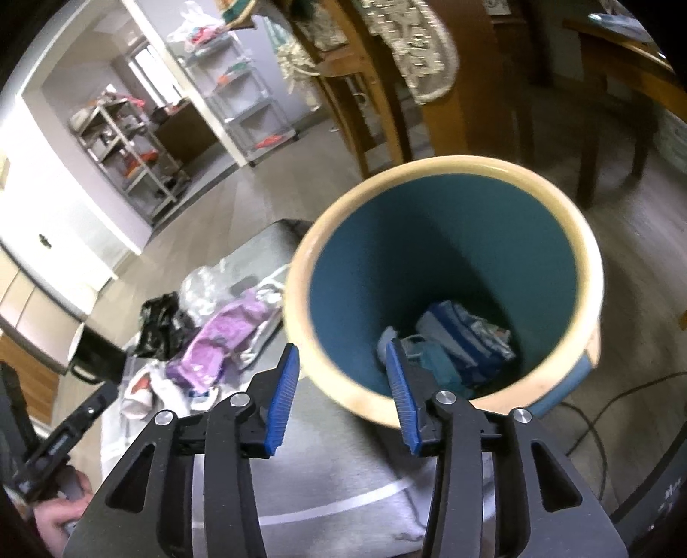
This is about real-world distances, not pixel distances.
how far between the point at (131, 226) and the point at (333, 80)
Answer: 80.0 in or so.
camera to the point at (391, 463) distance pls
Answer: 5.8 in.
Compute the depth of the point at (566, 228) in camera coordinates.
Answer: Looks like 6.0 in.
